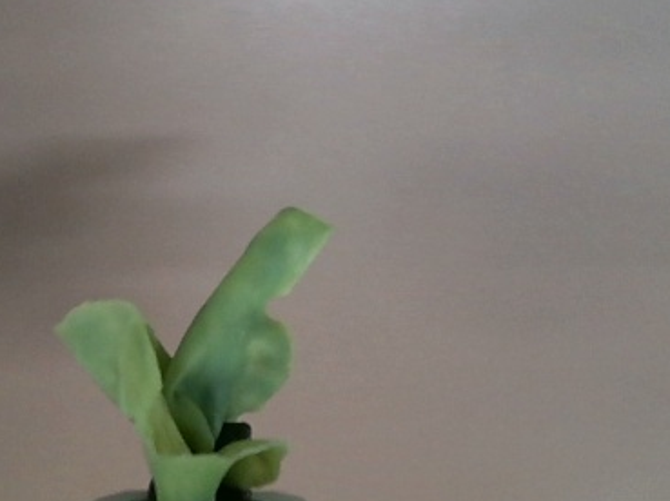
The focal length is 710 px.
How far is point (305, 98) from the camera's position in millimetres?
292

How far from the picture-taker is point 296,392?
0.35 meters

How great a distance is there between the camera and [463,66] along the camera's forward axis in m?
0.30

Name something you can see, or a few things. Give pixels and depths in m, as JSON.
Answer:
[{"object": "wrinkly green lettuce", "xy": [207, 376], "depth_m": 0.152}]

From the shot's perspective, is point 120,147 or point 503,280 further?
point 503,280

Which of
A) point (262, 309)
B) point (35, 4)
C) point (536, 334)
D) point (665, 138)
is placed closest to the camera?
point (262, 309)

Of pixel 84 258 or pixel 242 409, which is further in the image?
pixel 84 258

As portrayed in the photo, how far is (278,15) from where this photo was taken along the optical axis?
277 millimetres

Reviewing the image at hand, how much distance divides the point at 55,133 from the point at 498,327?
22.8 centimetres

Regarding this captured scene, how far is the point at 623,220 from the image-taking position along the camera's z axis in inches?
13.96

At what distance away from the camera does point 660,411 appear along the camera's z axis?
40.7 cm

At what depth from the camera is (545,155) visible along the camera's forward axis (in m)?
0.33

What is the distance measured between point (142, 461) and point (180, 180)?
0.471 feet

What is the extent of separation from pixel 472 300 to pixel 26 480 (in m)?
0.23

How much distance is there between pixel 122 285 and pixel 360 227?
4.30 inches

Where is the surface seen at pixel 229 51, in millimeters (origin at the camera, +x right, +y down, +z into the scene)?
(-43, -81, 277)

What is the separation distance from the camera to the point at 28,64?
0.26 meters

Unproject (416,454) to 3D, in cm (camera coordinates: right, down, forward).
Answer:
(4.1, 10.5, 37.8)
